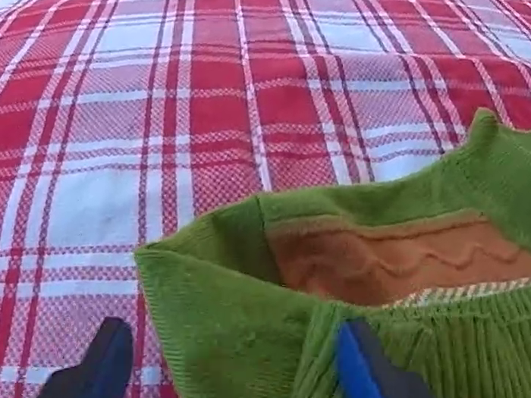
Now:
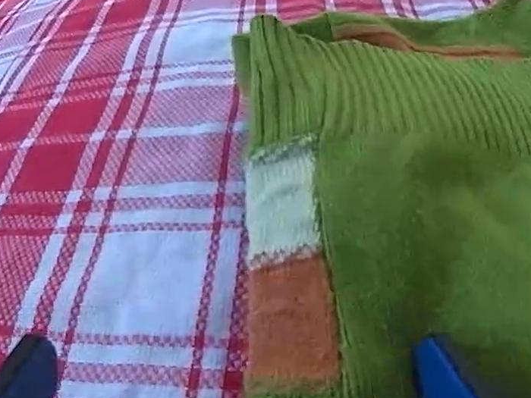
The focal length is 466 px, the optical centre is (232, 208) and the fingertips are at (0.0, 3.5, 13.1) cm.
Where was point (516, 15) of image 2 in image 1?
[489, 162]
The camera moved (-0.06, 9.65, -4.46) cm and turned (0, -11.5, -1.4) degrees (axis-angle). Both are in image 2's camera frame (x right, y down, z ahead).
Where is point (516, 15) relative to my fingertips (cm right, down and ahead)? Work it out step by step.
In image 1: (489, 162)
Lens distortion: too large to triangulate
Depth by eye ≈ 22.3 cm
Right of the camera ≈ 17.0 cm
Down from the camera ≈ -11.6 cm
Offset = (right, down, depth) - fingertips = (17.0, -11.6, 22.3) - (0.0, 3.5, 13.1) = (17.0, -15.1, 9.2) cm
Between the fingers? no
